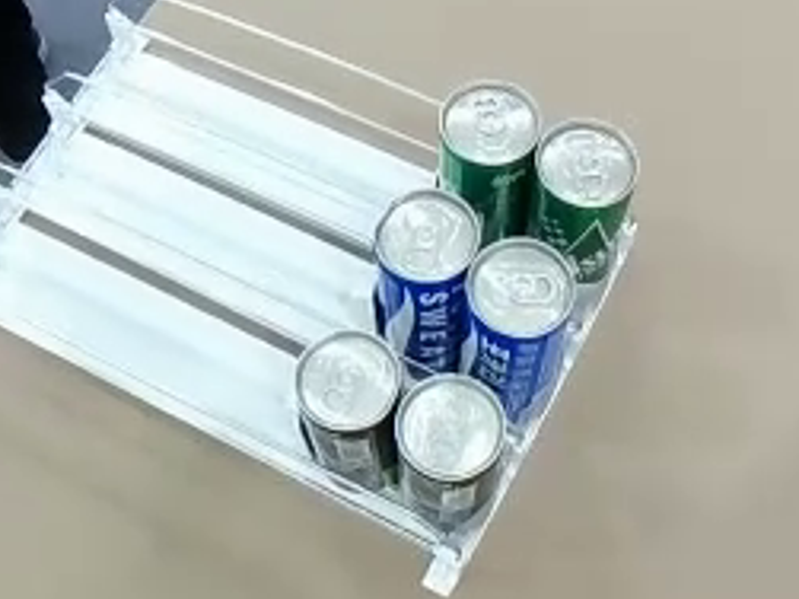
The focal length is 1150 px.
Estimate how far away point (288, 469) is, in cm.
65.5
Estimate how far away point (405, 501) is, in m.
0.608
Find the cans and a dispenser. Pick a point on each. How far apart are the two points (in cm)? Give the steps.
Cans: at (472, 304), depth: about 52.2 cm
Dispenser: at (154, 224), depth: about 72.1 cm
Gap in the image plane: about 17.7 cm
Depth gap = 72.1 - 52.2 = 19.9 cm
Distance = sqrt(gap in the image plane^2 + depth gap^2) = sqrt(17.7^2 + 19.9^2) = 26.6 cm
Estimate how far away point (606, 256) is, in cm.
61.1
